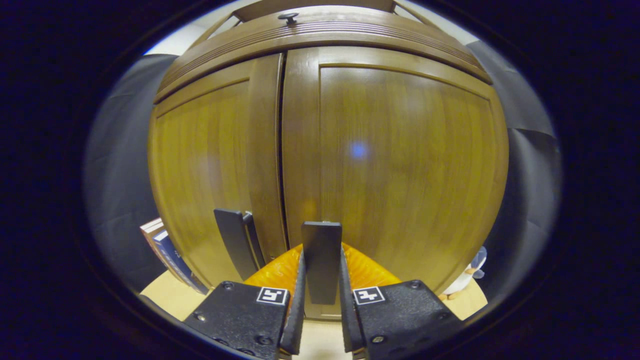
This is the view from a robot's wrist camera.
Which is the closer of the two, the spot at (318,190) or the spot at (228,273)?
(A) the spot at (228,273) (B) the spot at (318,190)
B
Give the 3D distance separating the spot at (269,179) and the spot at (228,273).
(A) 0.141 m (B) 0.090 m (C) 0.351 m (D) 0.223 m
D
Guess how far the spot at (320,222) is from the lens.
(A) 0.171 m (B) 0.122 m
B
What distance separates the spot at (411,159) from the camera?
(A) 0.124 m (B) 0.050 m (C) 0.079 m
A
